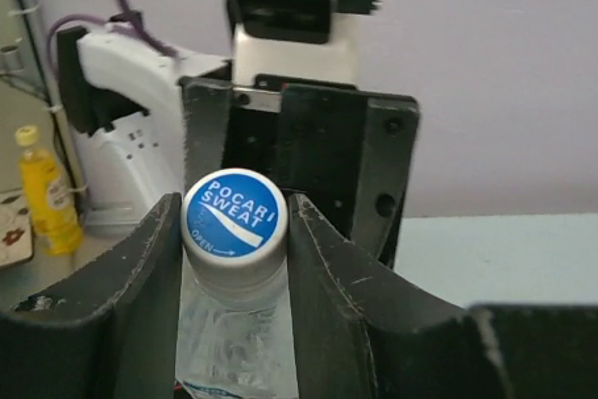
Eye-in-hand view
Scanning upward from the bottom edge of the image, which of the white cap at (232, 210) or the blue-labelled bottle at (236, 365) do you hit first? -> The blue-labelled bottle.
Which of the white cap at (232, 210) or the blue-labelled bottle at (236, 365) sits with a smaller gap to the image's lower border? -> The blue-labelled bottle.
